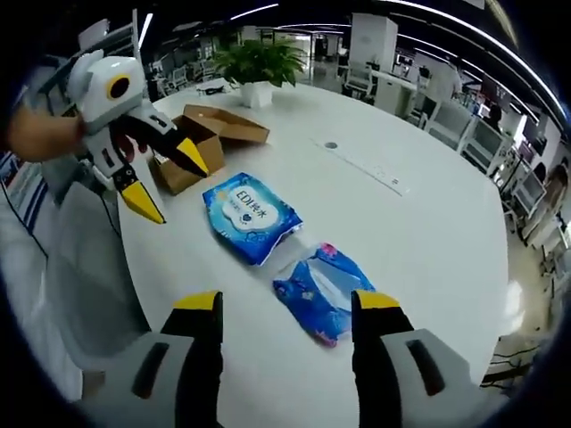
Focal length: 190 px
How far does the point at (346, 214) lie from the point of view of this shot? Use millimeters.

359

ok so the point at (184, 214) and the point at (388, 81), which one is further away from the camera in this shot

point at (388, 81)

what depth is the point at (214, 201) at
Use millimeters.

331

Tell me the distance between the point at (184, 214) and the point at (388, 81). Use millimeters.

3237

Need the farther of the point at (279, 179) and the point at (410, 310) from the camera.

point at (279, 179)

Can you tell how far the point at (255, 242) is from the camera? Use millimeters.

278

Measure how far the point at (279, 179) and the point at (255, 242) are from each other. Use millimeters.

188

